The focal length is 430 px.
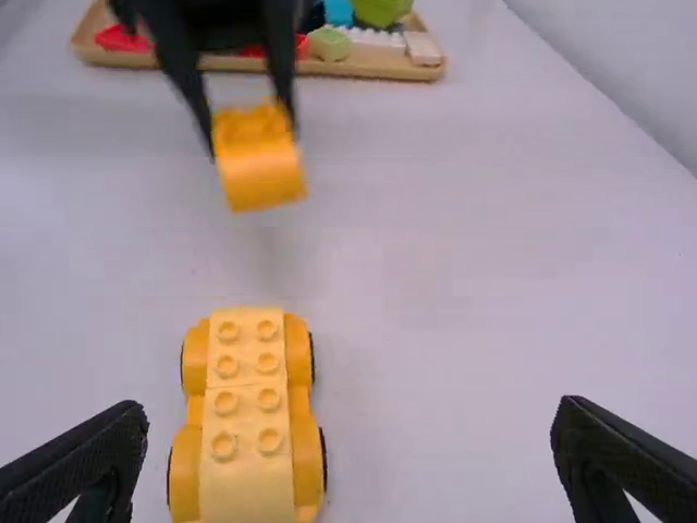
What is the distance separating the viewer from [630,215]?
34.4 centimetres

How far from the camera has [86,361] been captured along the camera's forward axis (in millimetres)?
208

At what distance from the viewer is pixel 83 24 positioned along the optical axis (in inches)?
16.87

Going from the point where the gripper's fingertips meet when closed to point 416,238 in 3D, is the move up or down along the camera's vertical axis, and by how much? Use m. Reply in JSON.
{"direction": "up", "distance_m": 0.054}

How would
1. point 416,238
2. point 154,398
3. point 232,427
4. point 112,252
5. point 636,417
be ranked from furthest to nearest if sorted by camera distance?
point 416,238
point 112,252
point 636,417
point 154,398
point 232,427

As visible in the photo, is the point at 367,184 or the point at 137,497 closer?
the point at 137,497

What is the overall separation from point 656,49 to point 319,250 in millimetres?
456

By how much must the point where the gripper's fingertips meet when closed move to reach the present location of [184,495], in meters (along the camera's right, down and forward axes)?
(-0.058, 0.045, 0.053)

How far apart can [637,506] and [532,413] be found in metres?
0.056

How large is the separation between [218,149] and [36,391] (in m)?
0.142

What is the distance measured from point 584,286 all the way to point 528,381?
94 mm

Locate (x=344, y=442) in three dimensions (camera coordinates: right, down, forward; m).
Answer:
(-0.002, 0.081, 0.197)

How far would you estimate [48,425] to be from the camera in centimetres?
18.7

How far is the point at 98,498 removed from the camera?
0.268ft

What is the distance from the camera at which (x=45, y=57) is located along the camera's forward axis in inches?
15.70

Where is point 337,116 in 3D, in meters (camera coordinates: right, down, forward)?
(-0.012, -0.137, 0.389)

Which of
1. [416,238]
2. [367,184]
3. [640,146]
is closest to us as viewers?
[416,238]

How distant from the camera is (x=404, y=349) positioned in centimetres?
23.4

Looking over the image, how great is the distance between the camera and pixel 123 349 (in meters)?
0.215

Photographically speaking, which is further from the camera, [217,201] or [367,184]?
[367,184]

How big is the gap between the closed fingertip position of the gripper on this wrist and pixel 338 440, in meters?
0.112

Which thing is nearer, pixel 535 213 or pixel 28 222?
pixel 28 222

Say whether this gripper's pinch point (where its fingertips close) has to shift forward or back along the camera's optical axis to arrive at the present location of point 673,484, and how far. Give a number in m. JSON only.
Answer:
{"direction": "back", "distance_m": 0.033}

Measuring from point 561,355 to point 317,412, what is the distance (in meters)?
0.143

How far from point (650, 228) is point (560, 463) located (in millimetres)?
317

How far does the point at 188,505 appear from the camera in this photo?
0.148 m

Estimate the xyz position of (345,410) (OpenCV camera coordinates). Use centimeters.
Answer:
(-0.2, 7.0, 20.8)
